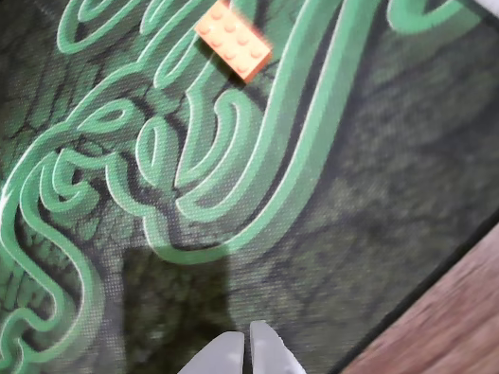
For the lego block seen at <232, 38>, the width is 20 mm.
